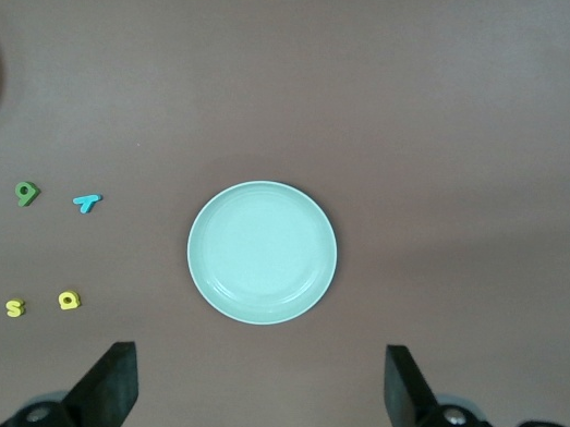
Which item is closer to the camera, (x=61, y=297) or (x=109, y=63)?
(x=109, y=63)

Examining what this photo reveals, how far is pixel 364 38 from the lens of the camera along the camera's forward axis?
53.1 cm

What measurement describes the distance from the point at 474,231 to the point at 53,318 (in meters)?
0.61

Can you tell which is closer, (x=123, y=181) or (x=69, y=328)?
(x=123, y=181)

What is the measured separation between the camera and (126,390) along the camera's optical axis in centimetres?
14.4

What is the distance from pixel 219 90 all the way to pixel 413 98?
0.833 feet

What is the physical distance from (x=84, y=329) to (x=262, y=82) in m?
0.43

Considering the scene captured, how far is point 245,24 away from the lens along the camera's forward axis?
53.0 cm

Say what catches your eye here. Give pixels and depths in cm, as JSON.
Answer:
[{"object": "green plate", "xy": [262, 252], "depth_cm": 58.4}]

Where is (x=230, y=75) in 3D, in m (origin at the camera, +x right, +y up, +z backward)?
(-0.071, 0.179, -0.543)

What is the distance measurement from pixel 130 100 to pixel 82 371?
403 millimetres

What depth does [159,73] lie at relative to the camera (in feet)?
1.78

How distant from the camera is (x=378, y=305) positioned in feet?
1.97

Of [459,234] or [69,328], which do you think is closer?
[459,234]

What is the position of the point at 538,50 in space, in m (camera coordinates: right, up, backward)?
(0.329, 0.211, -0.529)

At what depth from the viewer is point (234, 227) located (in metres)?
0.58

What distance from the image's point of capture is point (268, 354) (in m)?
0.62

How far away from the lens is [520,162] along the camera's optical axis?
55.8 cm
